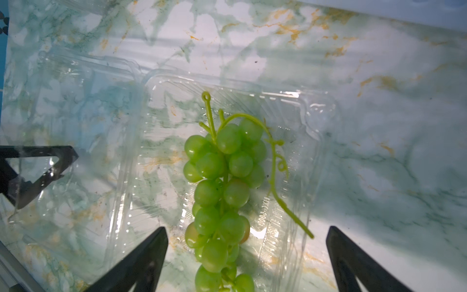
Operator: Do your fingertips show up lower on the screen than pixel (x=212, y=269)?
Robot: No.
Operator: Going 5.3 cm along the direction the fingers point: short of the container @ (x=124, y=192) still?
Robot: Yes
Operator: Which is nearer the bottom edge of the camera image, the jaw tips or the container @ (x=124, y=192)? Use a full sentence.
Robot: The jaw tips are nearer the bottom of the camera image than the container @ (x=124, y=192).
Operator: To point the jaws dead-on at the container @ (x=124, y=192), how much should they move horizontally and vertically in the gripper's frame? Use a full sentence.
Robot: To line the gripper up with the container @ (x=124, y=192) in its own frame, it should move 14.8 cm left and 5.2 cm down.
